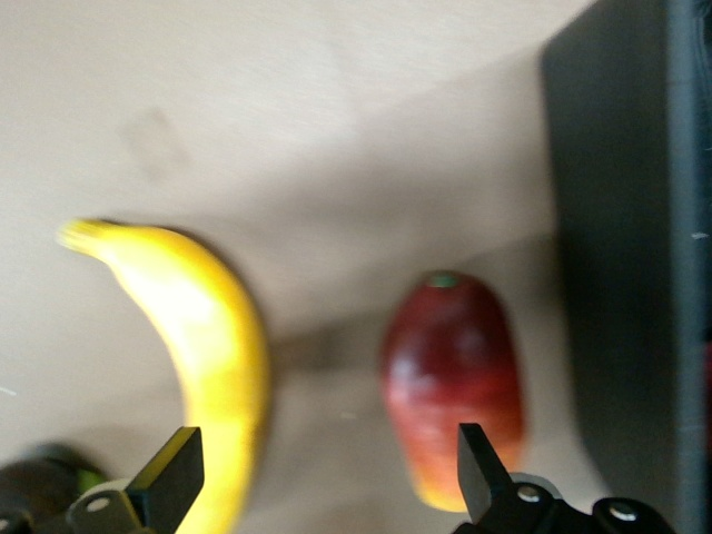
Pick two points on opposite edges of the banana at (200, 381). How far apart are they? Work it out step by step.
Actual size ≈ 14.5 cm
Edge pixels: (137, 226), (246, 493)
Apparent size = √((246 - 137)² + (493 - 226)²) = 288 px
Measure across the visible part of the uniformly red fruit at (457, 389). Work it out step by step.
Actual size ≈ 5.7 cm
Edge pixels: (388, 408), (517, 373)
Apparent size = √((517 - 388)² + (408 - 373)²) = 134 px
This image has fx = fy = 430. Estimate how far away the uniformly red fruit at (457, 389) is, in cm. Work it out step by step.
Distance from the camera = focal length × actual size / apparent size = 430 × 5.7 / 134 = 18.3 cm
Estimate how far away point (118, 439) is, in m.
0.246
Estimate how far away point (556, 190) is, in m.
0.203
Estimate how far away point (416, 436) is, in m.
0.189
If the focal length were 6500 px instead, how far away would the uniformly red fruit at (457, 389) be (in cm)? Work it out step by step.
Distance from the camera = focal length × actual size / apparent size = 6500 × 5.7 / 134 = 276.5 cm
